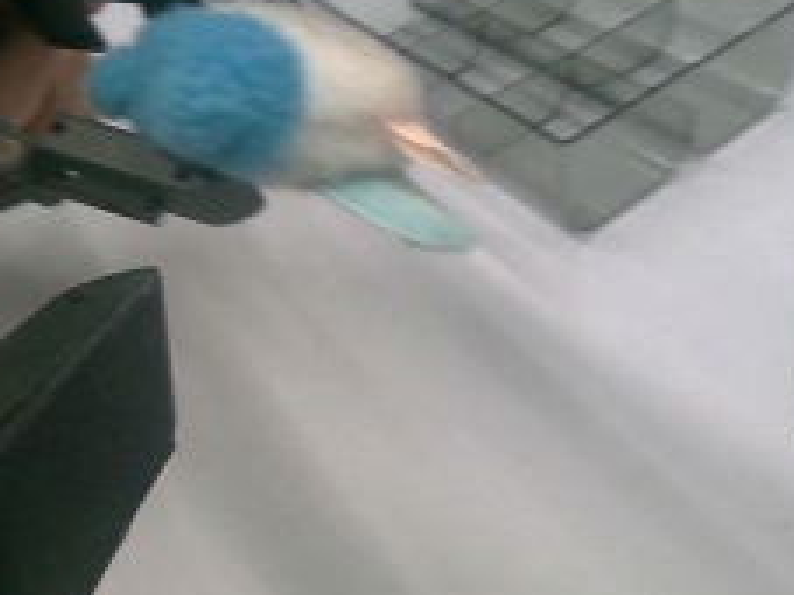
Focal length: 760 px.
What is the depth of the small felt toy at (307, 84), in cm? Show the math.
Actual span ~ 3.2 cm
Edges: (271, 184), (331, 20)
Span in pixels = sqrt((331 - 271)**2 + (184 - 20)**2) = 175 px
Distance = focal length * actual span / span in pixels = 760 * 3.2 / 175 = 13.9 cm
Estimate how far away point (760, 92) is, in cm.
28.6
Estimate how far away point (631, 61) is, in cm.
32.7
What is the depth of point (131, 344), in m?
0.079
